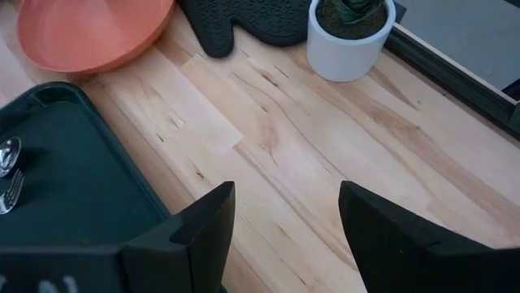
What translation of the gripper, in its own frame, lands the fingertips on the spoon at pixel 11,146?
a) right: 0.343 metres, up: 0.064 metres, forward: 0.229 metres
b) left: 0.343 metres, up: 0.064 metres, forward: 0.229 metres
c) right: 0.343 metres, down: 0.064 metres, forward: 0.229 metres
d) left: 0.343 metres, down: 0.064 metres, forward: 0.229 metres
d) left: 0.343 metres, down: 0.064 metres, forward: 0.229 metres

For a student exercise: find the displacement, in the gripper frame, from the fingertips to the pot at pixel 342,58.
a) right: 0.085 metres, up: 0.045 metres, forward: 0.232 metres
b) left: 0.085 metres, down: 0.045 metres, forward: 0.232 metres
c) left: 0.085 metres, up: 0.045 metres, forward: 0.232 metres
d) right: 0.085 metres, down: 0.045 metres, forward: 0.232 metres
a) right: 0.085 metres, up: 0.045 metres, forward: 0.232 metres

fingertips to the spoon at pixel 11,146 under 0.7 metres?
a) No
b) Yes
b) Yes

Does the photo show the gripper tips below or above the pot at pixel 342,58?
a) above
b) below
b) below

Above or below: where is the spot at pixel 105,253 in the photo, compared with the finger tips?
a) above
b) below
b) below

